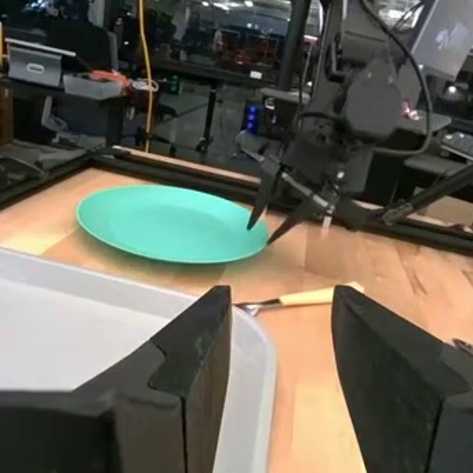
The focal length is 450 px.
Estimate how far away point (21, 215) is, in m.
0.577
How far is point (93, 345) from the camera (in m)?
0.367
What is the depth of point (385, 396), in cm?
7.5
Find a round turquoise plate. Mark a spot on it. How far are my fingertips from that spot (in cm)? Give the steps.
Where the fingertips would meet: pixel (281, 307), depth: about 11.0 cm
Round turquoise plate: pixel (170, 224), depth: about 64.4 cm
Forward = object depth - fingertip depth = 64.4 - 11.0 = 53.4 cm
Right of the fingertips: about -11.0 cm
Down from the fingertips: about -2.7 cm
Distance = sqrt(forward^2 + right^2 + down^2) = sqrt(53.4^2 + (-11.0)^2 + (-2.7)^2) = 54.6 cm
